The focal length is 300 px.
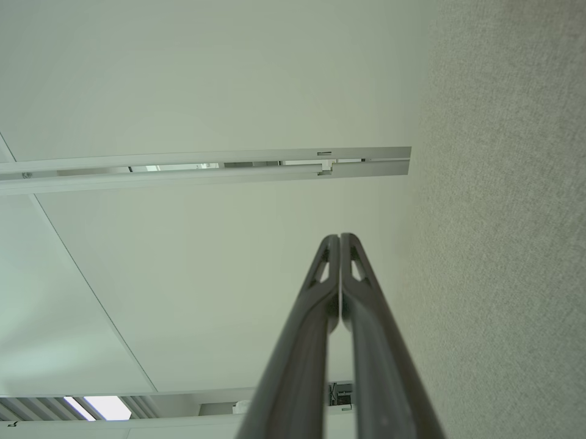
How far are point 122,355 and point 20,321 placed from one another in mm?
362

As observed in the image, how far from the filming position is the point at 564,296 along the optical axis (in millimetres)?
143

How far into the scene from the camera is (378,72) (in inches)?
25.33

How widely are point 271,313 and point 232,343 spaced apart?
0.225 m

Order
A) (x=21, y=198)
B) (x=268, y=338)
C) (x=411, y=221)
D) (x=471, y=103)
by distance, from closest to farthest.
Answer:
(x=471, y=103), (x=411, y=221), (x=21, y=198), (x=268, y=338)

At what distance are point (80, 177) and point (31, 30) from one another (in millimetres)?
336

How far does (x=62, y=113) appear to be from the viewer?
75.2 centimetres

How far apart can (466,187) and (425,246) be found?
0.117 meters

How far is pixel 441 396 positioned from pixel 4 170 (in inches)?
42.98

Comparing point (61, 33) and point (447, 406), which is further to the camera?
point (61, 33)

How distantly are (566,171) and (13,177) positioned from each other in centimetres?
112.6

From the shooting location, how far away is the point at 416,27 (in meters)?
0.591

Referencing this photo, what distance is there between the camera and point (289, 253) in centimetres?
92.6

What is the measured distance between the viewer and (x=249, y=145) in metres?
0.757

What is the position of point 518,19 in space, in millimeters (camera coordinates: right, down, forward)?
(140, -126, 169)

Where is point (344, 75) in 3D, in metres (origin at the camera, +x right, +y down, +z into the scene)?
(0.113, -0.317, 0.653)

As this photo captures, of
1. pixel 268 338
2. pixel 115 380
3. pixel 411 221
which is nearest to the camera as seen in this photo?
pixel 411 221

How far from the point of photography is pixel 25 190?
849mm

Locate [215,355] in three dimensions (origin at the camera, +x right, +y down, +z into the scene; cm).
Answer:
(-30.0, 52.9, 121.4)

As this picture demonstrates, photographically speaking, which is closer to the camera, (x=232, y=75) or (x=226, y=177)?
(x=232, y=75)

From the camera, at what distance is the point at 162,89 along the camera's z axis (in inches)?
27.74

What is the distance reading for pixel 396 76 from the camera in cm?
64.3
